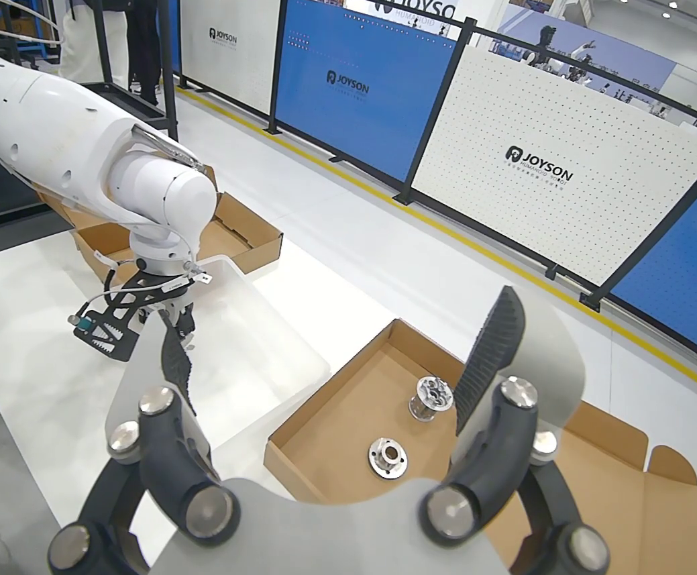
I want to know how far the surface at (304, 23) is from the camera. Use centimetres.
215.6 centimetres
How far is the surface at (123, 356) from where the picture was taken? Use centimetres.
37.4 centimetres
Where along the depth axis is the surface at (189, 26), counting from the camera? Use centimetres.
271.9 centimetres
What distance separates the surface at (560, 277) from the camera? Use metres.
1.991 metres
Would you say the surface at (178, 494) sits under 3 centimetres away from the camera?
Nope
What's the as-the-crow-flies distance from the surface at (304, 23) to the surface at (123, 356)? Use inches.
103.1 inches
